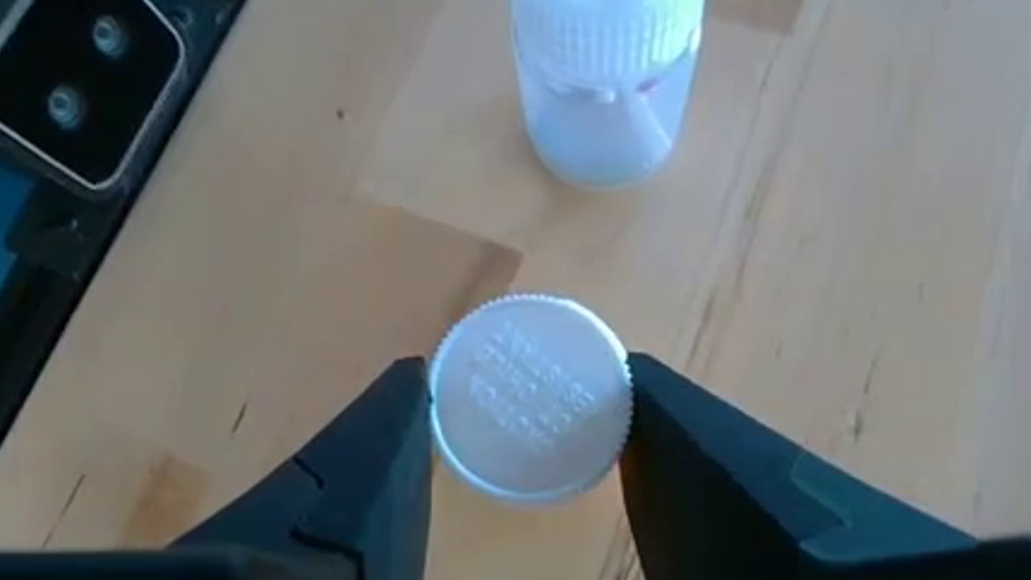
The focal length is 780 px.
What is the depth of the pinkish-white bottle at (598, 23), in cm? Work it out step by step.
Real size ≈ 3.2 cm
Edges: (509, 23), (701, 23)
Apparent size = 701 - 509 = 192 px
Depth = focal length * real size / apparent size = 780 * 3.2 / 192 = 13.0 cm
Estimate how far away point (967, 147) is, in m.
0.163
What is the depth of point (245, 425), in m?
0.167
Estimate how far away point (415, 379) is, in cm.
9.6
